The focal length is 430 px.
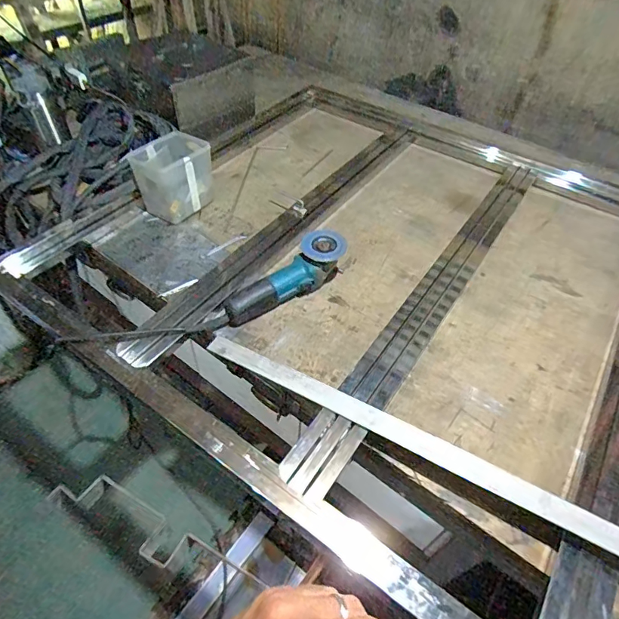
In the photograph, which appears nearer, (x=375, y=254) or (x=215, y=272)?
(x=215, y=272)

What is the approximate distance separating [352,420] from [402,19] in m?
1.979

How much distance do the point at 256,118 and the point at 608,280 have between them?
1.090 m

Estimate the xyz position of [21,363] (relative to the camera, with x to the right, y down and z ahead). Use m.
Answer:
(-1.074, 0.201, 1.609)

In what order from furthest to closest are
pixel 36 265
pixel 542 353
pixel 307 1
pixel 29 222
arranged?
pixel 307 1 > pixel 29 222 > pixel 36 265 > pixel 542 353

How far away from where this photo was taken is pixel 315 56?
232.2cm

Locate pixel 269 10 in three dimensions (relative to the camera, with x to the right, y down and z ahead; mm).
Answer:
(-217, -1605, 2320)

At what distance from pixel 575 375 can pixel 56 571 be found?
4.827 ft

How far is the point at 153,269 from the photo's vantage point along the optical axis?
965 millimetres

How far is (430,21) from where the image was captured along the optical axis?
1884 mm

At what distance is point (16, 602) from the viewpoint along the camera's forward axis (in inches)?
48.42

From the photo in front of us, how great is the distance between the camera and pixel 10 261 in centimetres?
91.0

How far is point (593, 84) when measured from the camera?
1.691m

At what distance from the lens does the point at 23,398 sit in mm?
1627

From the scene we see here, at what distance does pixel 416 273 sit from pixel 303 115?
755mm

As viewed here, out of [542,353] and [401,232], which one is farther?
[401,232]

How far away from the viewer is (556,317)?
3.035 ft

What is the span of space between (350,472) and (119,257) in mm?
702

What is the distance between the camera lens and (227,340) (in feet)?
2.747

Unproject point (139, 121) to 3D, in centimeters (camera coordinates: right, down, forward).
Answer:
(-47.7, -52.5, 120.9)

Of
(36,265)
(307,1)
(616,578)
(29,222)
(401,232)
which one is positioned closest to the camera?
(616,578)

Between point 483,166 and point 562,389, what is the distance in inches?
29.26

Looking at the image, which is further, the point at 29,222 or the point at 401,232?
the point at 29,222
